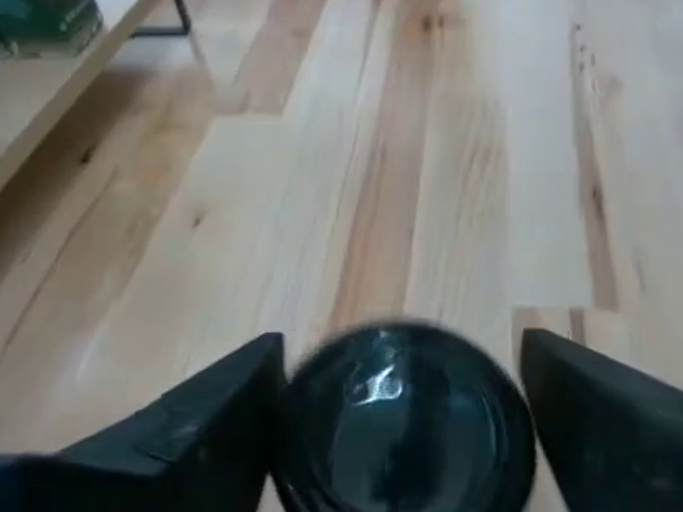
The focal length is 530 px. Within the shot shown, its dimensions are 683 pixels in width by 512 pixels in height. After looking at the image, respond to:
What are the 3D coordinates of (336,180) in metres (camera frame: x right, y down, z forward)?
(-0.003, -0.040, 0.283)

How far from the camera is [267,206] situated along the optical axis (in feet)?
0.906

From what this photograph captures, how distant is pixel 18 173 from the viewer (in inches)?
12.66

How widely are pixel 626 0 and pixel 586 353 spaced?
36.6cm

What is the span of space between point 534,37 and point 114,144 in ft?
0.908

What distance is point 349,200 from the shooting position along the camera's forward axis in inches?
10.72

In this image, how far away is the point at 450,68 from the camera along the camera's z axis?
337mm

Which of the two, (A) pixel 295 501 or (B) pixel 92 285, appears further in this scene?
(B) pixel 92 285

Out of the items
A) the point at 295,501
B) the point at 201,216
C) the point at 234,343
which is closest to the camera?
the point at 295,501

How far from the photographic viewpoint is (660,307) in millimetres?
211

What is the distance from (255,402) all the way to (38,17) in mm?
301

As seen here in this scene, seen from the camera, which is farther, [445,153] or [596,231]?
[445,153]

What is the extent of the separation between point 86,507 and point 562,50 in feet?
1.200

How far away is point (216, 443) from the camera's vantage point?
69 mm

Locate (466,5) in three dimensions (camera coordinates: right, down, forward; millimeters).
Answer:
(91, -181, 386)

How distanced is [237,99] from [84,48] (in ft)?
0.302

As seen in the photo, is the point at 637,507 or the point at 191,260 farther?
the point at 191,260

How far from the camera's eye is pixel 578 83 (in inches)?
12.22

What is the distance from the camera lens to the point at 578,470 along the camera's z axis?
83 mm

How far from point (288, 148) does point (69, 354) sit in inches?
6.07

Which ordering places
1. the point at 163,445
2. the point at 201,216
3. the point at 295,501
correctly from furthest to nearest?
the point at 201,216 > the point at 295,501 > the point at 163,445

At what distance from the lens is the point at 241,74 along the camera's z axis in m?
0.362

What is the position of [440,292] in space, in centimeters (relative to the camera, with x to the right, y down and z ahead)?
(4.3, 1.6, 22.9)
